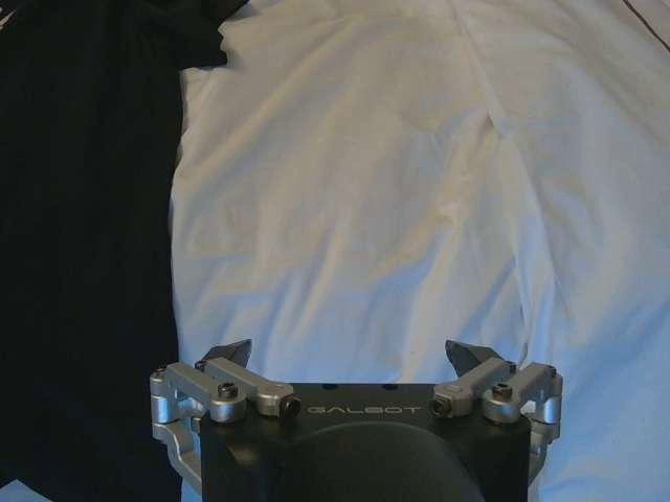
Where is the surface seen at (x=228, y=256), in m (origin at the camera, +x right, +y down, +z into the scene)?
(-0.082, 0.001, 0.333)

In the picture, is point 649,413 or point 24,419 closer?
point 24,419

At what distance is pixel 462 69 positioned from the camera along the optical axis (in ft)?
1.463

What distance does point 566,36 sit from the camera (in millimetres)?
425

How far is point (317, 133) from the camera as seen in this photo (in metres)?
0.385

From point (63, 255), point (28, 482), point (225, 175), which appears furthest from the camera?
point (225, 175)

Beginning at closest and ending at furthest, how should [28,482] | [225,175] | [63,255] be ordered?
[28,482] → [63,255] → [225,175]

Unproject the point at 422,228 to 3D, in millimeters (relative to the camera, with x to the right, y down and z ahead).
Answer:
(82, -24, 362)

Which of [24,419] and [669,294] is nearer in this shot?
[24,419]

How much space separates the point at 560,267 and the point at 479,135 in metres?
0.151

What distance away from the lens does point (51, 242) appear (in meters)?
0.309

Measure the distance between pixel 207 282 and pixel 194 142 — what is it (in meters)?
0.131

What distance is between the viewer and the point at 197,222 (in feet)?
1.107

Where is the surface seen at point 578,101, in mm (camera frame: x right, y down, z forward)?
(237, -146, 387)

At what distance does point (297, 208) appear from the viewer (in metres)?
0.355

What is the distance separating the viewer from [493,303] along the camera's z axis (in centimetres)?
34.2

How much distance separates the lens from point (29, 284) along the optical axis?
0.975 feet

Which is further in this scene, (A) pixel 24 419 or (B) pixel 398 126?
(B) pixel 398 126

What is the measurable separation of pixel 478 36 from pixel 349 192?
0.801 ft

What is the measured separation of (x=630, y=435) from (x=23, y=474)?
1.423 feet

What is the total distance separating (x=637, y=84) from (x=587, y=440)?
13.73 inches

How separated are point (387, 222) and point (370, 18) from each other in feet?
0.882

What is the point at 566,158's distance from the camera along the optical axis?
0.361 meters
